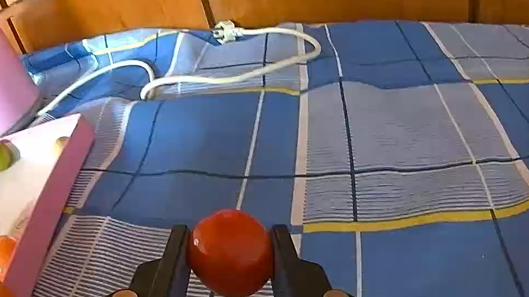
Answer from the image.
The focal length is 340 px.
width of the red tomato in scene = 30mm
